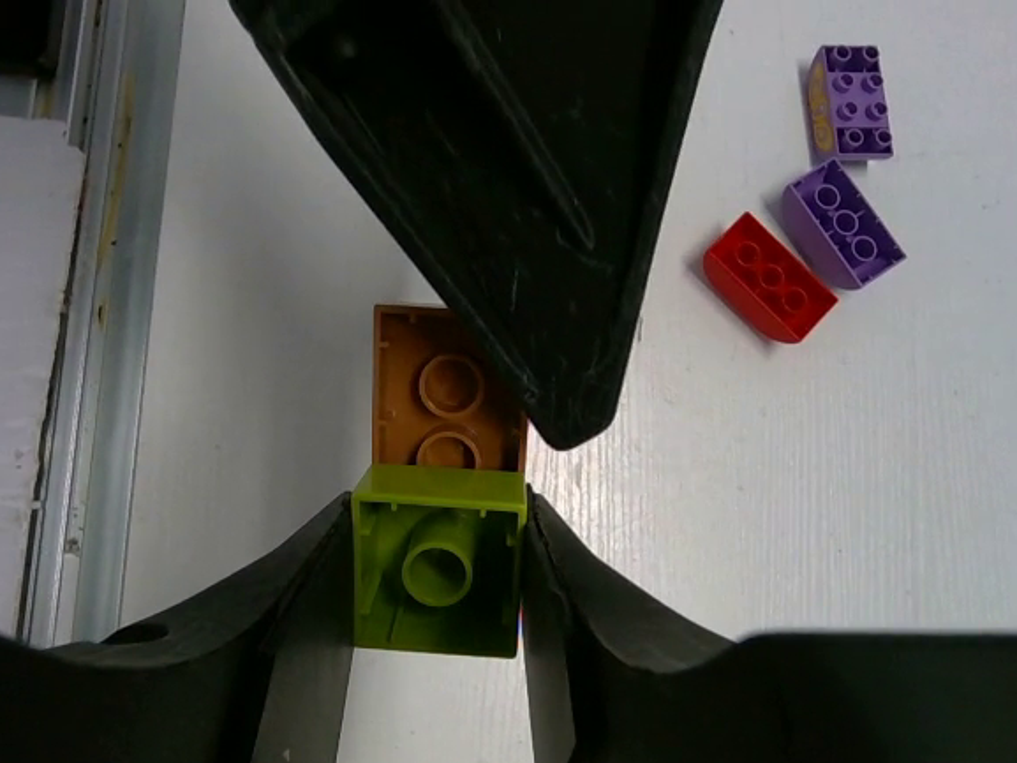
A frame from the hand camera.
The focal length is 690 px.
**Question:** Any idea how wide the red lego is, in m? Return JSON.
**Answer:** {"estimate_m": 0.038}

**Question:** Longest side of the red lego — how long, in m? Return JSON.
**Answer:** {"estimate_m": 0.063}

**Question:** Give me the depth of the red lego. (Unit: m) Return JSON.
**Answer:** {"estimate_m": 0.343}

